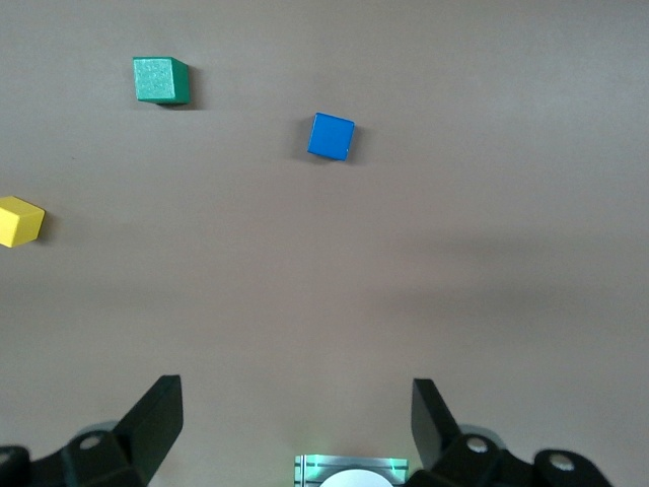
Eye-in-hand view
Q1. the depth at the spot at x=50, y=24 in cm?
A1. 50.1 centimetres

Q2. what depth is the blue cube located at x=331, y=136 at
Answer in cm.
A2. 49.0 centimetres

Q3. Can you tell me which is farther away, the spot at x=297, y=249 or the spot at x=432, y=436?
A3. the spot at x=297, y=249

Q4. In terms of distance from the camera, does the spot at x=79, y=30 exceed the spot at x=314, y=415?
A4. no

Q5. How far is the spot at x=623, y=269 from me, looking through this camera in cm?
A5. 58.4 centimetres

